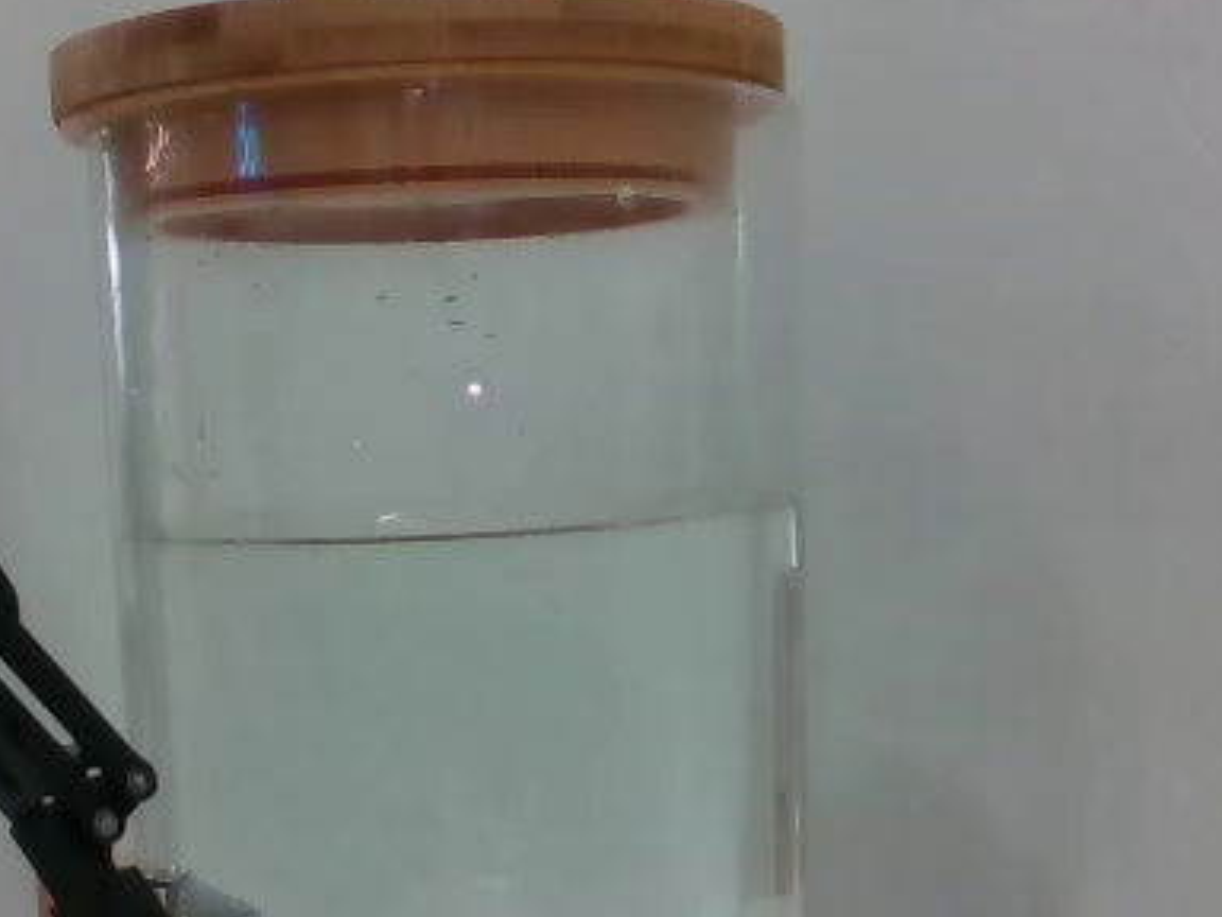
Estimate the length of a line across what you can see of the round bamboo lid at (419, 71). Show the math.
Actual size ≈ 14.4 cm
Opposite edges: (52, 71), (781, 71)
Apparent size = 781 − 52 = 729 px
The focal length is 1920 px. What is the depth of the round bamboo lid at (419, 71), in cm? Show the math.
Distance = focal length × actual size / apparent size = 1920 × 14.4 / 729 = 37.9 cm
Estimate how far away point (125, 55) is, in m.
0.366
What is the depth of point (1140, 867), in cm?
49.3
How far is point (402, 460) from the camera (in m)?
0.373
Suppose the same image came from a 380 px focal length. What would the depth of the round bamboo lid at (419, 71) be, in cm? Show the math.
Distance = focal length × actual size / apparent size = 380 × 14.4 / 729 = 7.5 cm
